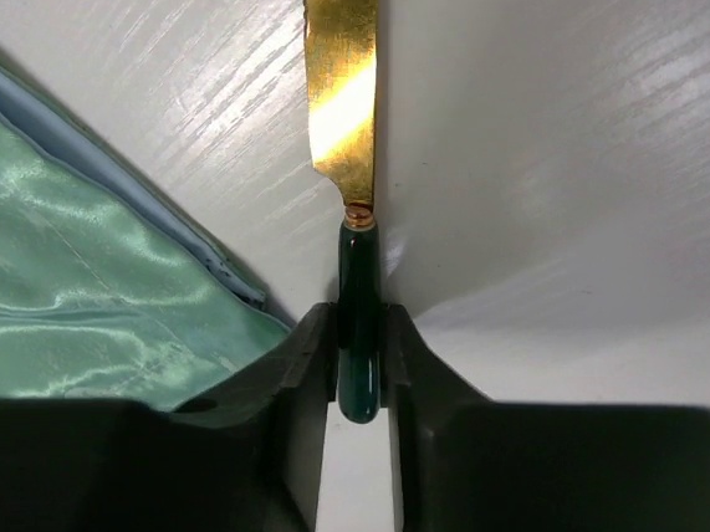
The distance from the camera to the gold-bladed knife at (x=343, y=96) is 4.2 in.
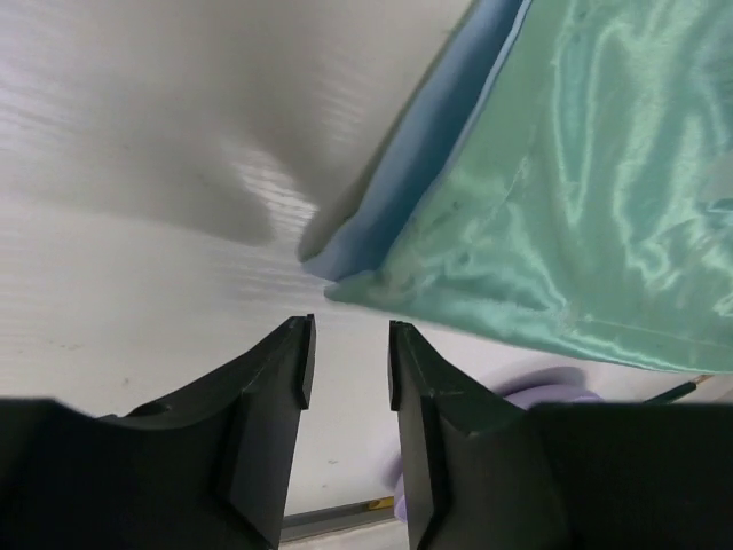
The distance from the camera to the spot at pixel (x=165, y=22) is 3.9 in.
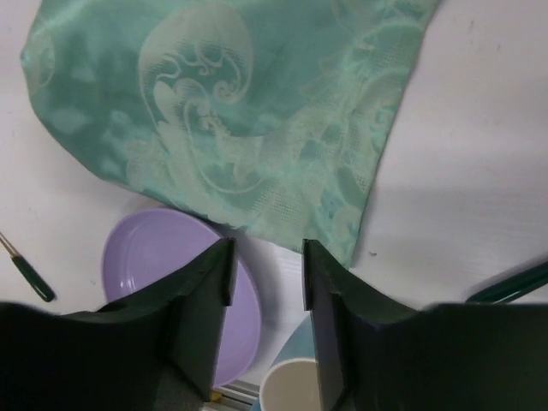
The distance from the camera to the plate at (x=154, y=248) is 14.1 in.
